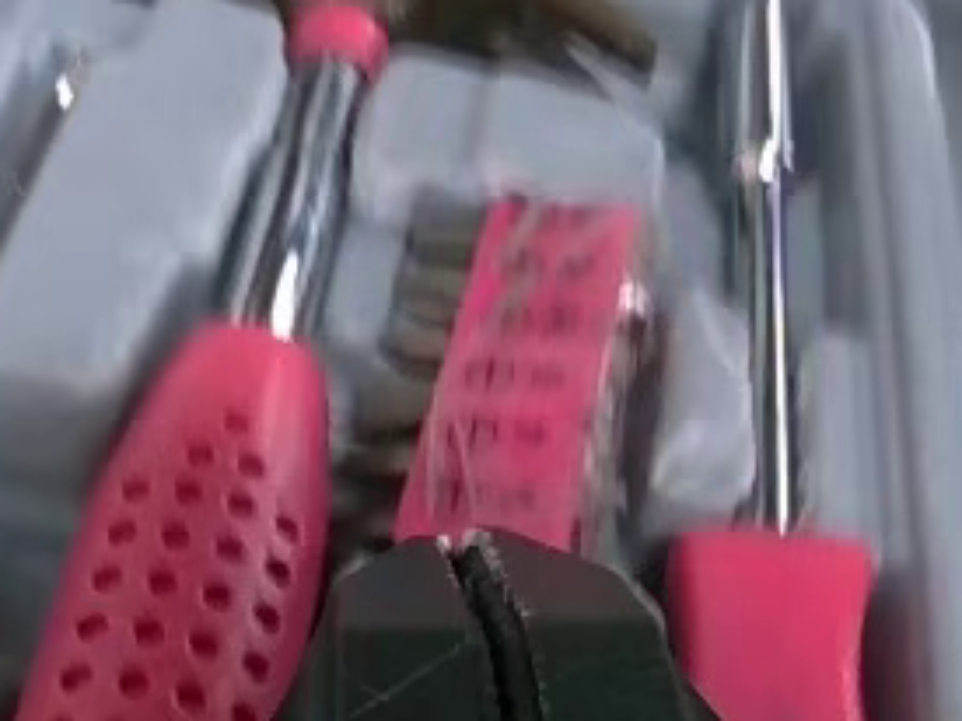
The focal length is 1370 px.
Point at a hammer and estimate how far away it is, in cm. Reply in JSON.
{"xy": [260, 439], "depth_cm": 12.2}
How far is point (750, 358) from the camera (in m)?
0.149
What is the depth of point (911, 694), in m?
0.130
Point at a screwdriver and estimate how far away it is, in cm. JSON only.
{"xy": [774, 656], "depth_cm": 11.9}
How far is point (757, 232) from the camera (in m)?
0.162
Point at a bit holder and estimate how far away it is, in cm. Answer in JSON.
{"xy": [519, 341], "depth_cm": 13.5}
